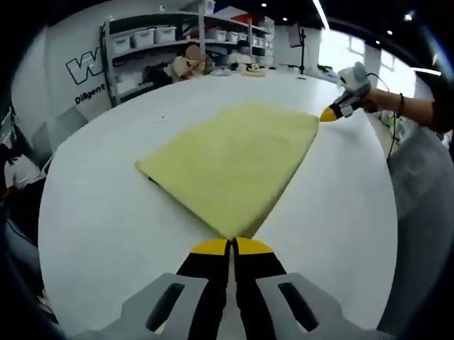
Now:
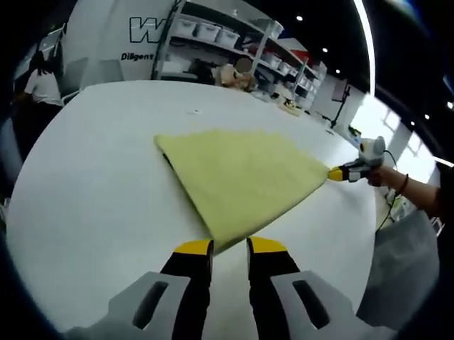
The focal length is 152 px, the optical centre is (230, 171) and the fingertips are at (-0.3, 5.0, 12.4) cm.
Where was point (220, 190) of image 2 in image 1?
[216, 188]
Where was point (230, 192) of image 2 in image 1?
[227, 185]
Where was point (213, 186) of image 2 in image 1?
[207, 187]
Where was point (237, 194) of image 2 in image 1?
[235, 184]
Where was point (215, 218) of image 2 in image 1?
[219, 218]
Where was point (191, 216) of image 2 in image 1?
[195, 225]
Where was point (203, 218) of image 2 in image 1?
[207, 223]
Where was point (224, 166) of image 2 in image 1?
[211, 161]
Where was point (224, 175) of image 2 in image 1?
[214, 170]
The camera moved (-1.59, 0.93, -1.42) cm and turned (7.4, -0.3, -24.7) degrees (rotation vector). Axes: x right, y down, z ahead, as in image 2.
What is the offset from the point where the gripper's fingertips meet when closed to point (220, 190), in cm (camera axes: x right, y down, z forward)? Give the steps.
In image 1: (216, 188)
Lens distortion: small
Corrected for the turn = (216, 188) rotated by (-7.4, 0.3, 24.7) degrees = (206, 200)
Shift in x = 206 - 220 = -14 px
Pixels from centre = 206 - 230 = -24 px
Depth = (focal length * move right - pixels from centre * move ahead) / shift = (152 * (-1.59) - (-24) * (-1.42)) / (-14) = (-241.68 - 34.08) / (-14) = -275.76 / (-14) = 19.7 cm
Right of the camera = (x - centre x) * depth / focal length = (220 - 230) * 19.7 / 152 = -1.3 cm
Down from the camera = (y - centre y) * depth / focal length = (190 - 171) * 19.7 / 152 = 2.5 cm
Offset = (right, down, depth) - fingertips = (-1.3, 2.5, 19.7) - (-0.3, 5.0, 12.4) = (-1.0, -2.5, 7.3) cm
Between the fingers? no
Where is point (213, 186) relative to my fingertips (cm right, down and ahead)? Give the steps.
In image 1: (207, 187)
Lens distortion: small
Corrected for the turn = (207, 187) rotated by (-7.4, 0.3, 24.7) degrees = (199, 195)
Shift in x = 199 - 213 = -14 px
Pixels from centre = 199 - 230 = -31 px
Depth = (focal length * move right - pixels from centre * move ahead) / shift = (152 * (-1.59) - (-31) * (-1.42)) / (-14) = (-241.68 - 44.02) / (-14) = -285.7 / (-14) = 20.4 cm
Right of the camera = (x - centre x) * depth / focal length = (213 - 230) * 20.4 / 152 = -2.3 cm
Down from the camera = (y - centre y) * depth / focal length = (186 - 171) * 20.4 / 152 = 2.0 cm
Offset = (right, down, depth) - fingertips = (-2.3, 2.0, 20.4) - (-0.3, 5.0, 12.4) = (-2.0, -3.0, 8.0) cm
Between the fingers? no
